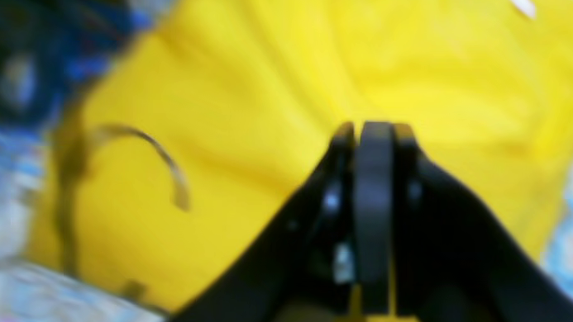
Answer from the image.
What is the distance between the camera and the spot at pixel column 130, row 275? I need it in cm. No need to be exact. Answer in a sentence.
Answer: It's about 22 centimetres away.
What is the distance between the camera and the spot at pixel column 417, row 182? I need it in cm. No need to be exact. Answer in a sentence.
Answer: It's about 9 centimetres away.
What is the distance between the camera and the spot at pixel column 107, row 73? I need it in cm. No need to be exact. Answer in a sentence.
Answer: It's about 24 centimetres away.
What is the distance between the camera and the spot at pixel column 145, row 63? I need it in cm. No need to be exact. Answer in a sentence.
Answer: It's about 24 centimetres away.
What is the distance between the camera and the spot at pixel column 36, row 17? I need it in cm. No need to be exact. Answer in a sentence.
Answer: It's about 25 centimetres away.
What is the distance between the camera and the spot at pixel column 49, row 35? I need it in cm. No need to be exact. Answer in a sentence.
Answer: It's about 24 centimetres away.
